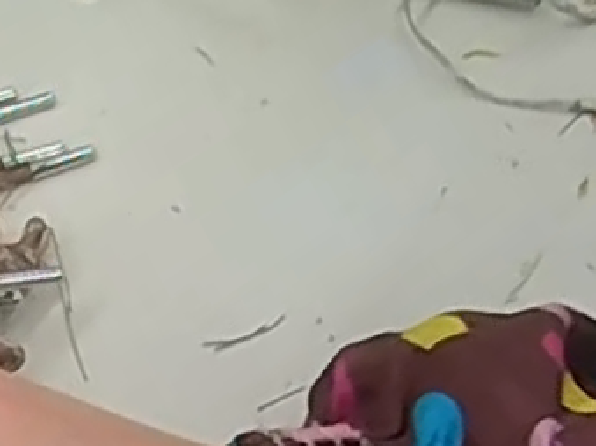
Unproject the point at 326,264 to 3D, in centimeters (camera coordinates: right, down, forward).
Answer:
(0.9, 1.4, 38.2)

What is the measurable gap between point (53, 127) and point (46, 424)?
0.721ft

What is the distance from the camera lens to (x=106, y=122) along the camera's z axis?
15.90 inches

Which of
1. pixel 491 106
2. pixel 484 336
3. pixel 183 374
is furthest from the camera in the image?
pixel 491 106

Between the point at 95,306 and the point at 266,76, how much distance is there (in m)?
0.121

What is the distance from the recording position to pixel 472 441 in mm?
228

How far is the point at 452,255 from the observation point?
0.390m

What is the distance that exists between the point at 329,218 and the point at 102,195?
3.19 inches

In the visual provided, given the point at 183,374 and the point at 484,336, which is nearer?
the point at 484,336

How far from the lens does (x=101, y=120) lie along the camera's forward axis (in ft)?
1.325

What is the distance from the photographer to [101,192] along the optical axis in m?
0.386

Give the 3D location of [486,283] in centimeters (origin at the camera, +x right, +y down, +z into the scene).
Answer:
(6.4, 2.1, 38.8)

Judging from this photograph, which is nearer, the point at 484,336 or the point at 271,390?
the point at 484,336

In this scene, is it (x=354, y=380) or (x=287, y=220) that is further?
(x=287, y=220)

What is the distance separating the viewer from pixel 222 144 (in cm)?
40.6

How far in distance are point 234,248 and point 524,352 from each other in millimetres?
155

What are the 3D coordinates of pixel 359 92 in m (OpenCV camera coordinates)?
(0.023, -0.051, 0.427)

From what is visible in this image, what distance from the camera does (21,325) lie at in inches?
13.76

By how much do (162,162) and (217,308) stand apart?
63mm

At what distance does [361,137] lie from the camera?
16.37 inches

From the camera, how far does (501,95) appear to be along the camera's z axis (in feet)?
1.440

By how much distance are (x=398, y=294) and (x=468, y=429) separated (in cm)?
14.9

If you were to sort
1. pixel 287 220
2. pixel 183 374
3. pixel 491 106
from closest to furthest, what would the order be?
pixel 183 374
pixel 287 220
pixel 491 106
